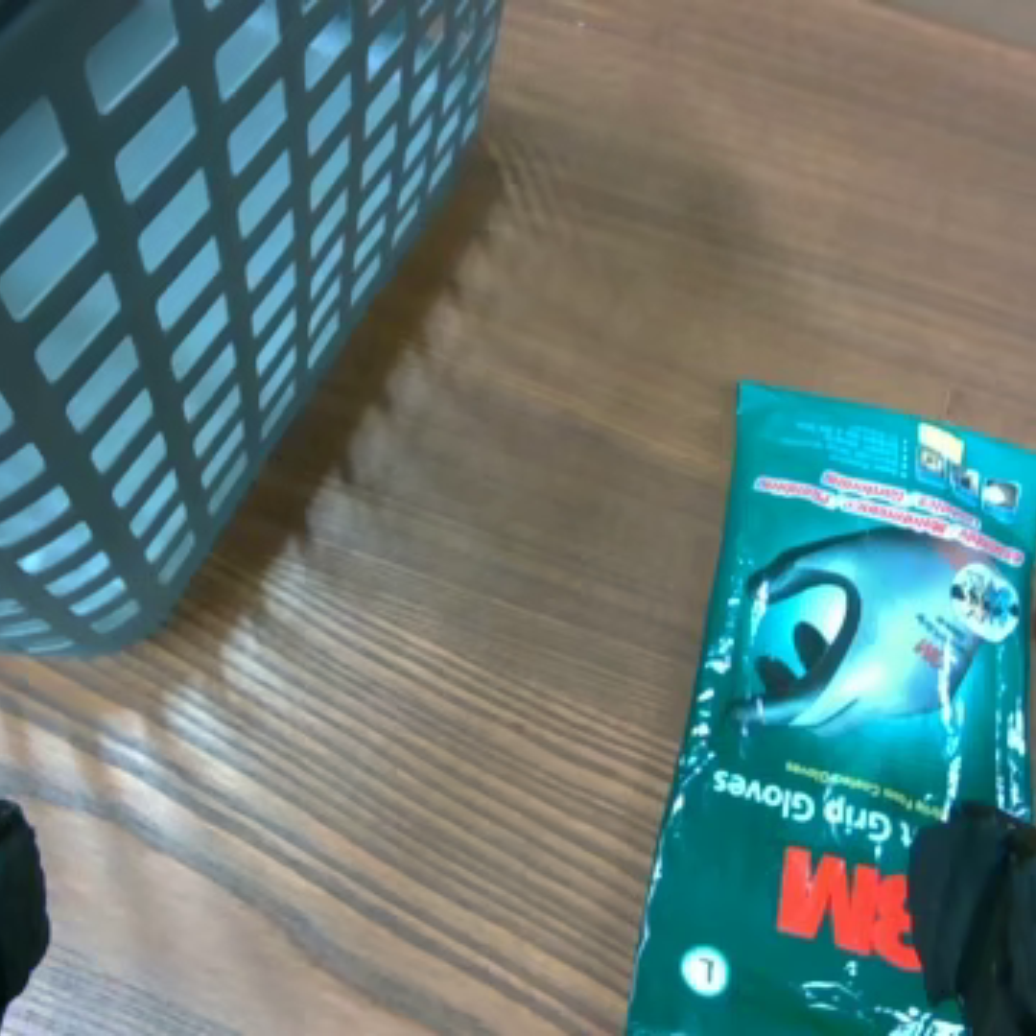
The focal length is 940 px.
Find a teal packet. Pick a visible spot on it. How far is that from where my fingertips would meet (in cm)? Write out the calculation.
Where the fingertips would meet: pixel (481, 850), depth ≈ 9.5 cm
Teal packet: pixel (856, 718), depth ≈ 35.5 cm
Forward = object depth − fingertip depth = 35.5 − 9.5 = 26.0 cm
Right of the fingertips ≈ 14.0 cm
Down from the fingertips ≈ 4.2 cm
Straight-line distance = √(forward² + right² + down²) = √(26.0² + 14.0² + 4.2²) = 29.8 cm
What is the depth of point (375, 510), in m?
0.401
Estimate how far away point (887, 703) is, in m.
0.358
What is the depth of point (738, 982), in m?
0.312
